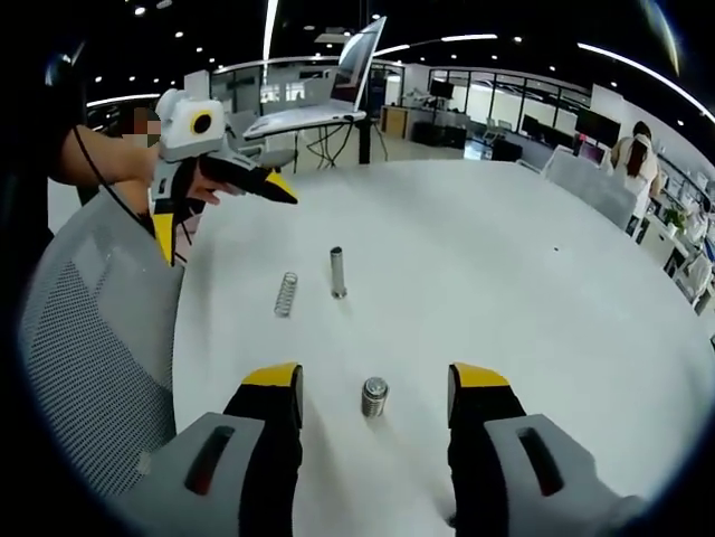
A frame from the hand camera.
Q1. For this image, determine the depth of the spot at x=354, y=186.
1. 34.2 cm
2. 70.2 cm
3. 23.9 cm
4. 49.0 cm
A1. 4

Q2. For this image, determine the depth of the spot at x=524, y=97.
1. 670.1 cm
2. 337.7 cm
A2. 2

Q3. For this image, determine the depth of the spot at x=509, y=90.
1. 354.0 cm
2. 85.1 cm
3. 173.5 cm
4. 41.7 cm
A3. 1

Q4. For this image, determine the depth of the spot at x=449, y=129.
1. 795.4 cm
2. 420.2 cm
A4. 2

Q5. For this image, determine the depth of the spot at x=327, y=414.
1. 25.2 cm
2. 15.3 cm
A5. 2

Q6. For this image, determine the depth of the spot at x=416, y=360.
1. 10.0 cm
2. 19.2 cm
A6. 2

